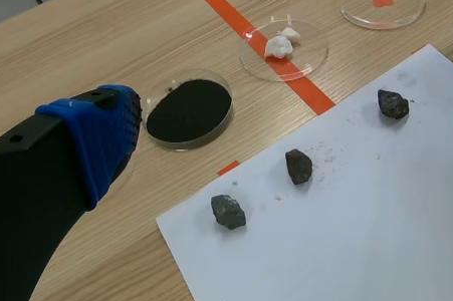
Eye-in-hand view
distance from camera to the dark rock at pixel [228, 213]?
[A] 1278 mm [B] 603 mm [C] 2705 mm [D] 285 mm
D
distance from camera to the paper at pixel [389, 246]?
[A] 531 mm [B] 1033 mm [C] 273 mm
C
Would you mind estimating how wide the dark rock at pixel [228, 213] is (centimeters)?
2.0 cm
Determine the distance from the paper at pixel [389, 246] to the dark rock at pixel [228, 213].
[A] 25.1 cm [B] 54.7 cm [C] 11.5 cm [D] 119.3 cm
C
